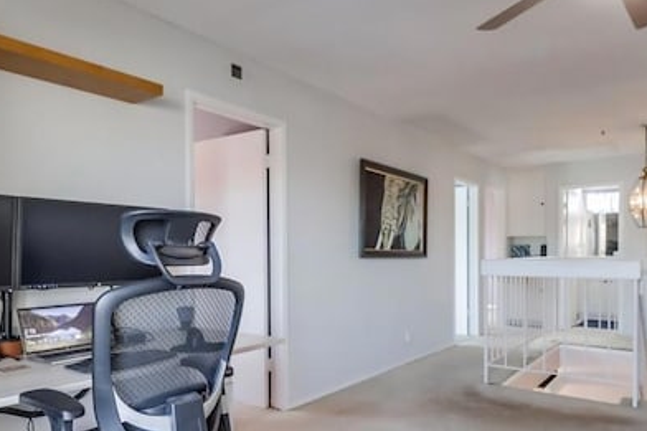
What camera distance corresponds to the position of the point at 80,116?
8.69 feet

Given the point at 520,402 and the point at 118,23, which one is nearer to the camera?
the point at 118,23

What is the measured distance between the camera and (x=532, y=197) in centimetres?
787

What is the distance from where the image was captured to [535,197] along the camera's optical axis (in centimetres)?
784

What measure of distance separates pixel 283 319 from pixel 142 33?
80.3 inches

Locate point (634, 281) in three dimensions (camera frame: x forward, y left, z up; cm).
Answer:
(382, -242, -52)

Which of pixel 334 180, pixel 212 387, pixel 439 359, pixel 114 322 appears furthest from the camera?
pixel 439 359

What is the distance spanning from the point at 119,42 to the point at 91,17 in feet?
0.54

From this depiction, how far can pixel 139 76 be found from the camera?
293cm

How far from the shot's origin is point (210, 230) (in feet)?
6.15

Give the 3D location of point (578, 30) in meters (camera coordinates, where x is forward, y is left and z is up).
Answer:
(3.12, -1.54, 1.10)

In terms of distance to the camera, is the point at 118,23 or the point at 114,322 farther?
the point at 118,23

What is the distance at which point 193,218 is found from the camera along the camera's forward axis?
1698 millimetres

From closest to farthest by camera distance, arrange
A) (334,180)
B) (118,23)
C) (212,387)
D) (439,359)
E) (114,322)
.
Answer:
(114,322) < (212,387) < (118,23) < (334,180) < (439,359)

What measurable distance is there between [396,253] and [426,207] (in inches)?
33.8

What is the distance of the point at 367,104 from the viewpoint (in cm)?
469

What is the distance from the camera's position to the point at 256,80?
12.1 feet

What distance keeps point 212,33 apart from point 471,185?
4525 millimetres

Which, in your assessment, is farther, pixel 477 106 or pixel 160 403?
pixel 477 106

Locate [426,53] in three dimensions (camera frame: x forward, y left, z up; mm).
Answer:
(3530, -702, 1071)

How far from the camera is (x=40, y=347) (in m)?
2.27

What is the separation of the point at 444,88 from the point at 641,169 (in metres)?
4.37

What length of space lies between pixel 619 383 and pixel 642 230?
2981 mm
